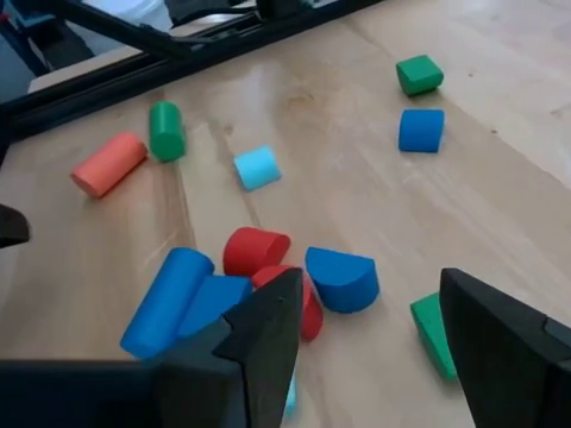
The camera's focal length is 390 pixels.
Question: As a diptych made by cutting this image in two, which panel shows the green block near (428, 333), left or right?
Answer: Right

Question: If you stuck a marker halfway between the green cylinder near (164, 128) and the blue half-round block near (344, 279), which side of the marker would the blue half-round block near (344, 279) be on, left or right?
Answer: Right

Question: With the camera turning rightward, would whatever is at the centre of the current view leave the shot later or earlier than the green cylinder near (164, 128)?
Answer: Later

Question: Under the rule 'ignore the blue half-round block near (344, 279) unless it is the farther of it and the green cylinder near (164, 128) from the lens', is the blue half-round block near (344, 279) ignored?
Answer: Yes

